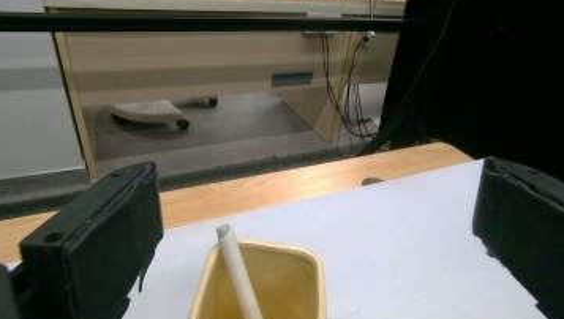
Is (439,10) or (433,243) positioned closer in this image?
(433,243)

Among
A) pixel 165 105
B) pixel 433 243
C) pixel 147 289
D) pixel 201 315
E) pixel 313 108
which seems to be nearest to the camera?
pixel 201 315

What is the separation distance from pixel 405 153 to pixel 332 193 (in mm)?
232

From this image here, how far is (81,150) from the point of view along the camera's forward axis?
4.370 feet

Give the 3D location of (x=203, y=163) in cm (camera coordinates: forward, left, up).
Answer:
(157.6, 36.2, -1.8)

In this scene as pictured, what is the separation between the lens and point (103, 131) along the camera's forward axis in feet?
5.630

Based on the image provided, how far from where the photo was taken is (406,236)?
0.437 metres

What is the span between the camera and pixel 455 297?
0.366 metres

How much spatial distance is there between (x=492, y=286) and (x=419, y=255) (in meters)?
0.081

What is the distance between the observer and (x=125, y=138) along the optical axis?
1.689m

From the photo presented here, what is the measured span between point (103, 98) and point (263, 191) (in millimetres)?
1038

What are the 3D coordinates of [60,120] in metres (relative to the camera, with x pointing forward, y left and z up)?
(1.225, 0.797, 0.140)

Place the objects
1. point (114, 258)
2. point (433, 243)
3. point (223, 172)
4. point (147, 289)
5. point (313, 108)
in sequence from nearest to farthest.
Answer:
point (114, 258), point (147, 289), point (433, 243), point (223, 172), point (313, 108)

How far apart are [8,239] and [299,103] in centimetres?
177.9

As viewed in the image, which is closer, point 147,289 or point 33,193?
point 147,289

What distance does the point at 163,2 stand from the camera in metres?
1.159

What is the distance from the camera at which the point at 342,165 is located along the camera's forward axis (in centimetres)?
59.8

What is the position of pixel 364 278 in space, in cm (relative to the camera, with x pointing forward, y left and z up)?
(37.6, -9.0, -13.0)

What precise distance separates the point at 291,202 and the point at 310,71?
1.228 metres

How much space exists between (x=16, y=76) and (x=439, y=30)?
4.964ft

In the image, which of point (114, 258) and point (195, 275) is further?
point (195, 275)

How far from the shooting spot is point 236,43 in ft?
4.528

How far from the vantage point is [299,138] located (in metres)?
1.866
